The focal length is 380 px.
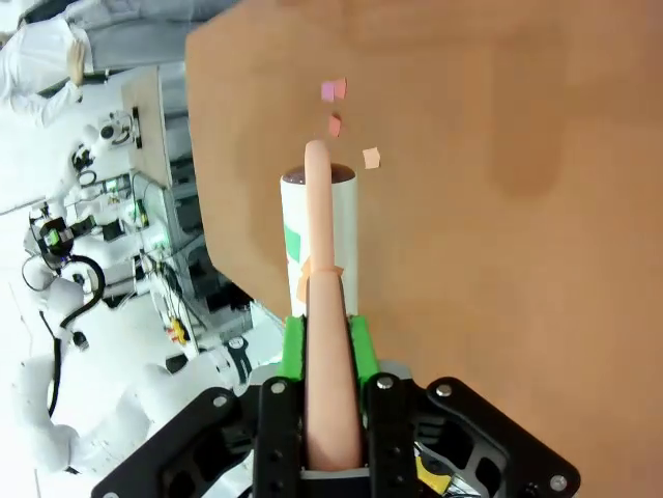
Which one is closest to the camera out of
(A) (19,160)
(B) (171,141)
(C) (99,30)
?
(C) (99,30)

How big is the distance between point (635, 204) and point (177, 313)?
7.042ft

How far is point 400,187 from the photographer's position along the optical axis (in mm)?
398

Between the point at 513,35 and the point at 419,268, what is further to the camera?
the point at 419,268

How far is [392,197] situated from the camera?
0.413m

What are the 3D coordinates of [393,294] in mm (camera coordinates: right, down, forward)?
(74, 46, 453)

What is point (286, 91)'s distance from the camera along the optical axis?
0.516 metres

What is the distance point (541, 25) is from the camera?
22.5cm

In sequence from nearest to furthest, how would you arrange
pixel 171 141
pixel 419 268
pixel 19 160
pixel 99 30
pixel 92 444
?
pixel 419 268 → pixel 92 444 → pixel 99 30 → pixel 171 141 → pixel 19 160

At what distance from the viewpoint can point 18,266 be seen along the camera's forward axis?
2.460 m

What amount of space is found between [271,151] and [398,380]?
532 mm

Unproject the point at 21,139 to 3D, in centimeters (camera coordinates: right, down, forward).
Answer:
(-250.4, -93.9, 216.1)

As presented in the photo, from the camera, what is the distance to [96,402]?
107.99 inches

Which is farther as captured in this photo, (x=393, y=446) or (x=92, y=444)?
(x=92, y=444)

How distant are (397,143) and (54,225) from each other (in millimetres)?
734

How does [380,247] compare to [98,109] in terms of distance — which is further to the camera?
[98,109]

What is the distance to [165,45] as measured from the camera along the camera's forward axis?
1353 mm

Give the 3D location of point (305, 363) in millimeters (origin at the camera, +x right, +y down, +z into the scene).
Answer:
(-10, 41, 140)

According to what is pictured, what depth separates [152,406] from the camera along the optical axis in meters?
0.734

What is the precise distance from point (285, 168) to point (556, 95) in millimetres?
419

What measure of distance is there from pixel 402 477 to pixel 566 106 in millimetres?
281

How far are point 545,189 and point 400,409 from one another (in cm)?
24.6

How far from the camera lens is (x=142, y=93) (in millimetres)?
1822
